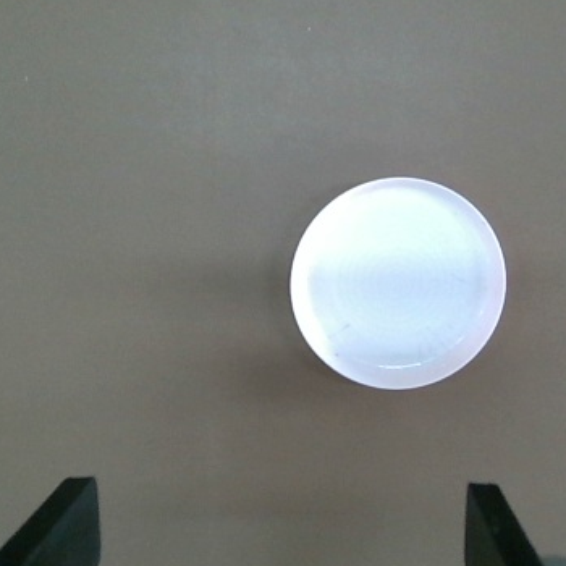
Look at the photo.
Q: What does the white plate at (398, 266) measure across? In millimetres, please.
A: Roughly 184 mm.
